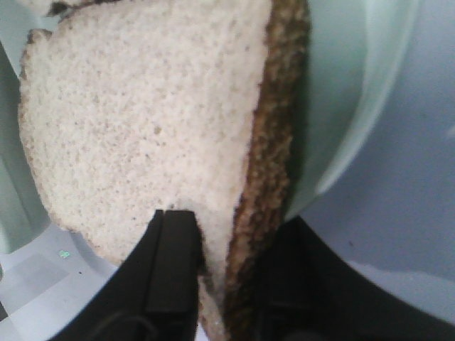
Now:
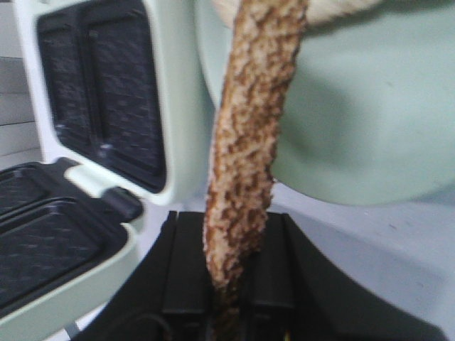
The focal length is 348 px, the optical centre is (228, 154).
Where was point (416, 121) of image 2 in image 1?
hidden
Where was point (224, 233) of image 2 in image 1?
moved
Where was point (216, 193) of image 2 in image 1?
moved
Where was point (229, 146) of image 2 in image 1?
moved
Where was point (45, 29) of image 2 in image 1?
out of view
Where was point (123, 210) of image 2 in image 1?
out of view
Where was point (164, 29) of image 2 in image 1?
out of view
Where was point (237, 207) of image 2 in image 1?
moved
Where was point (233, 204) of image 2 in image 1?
moved
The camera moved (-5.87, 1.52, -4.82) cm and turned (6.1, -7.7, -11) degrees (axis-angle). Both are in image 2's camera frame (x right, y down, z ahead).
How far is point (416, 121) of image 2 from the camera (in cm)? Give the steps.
Match in image 1: hidden, so can't triangulate
Depth by eye: about 16.0 cm
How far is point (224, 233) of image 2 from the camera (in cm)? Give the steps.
Match in image 1: it moved, so can't triangulate
Depth by eye: about 8.3 cm
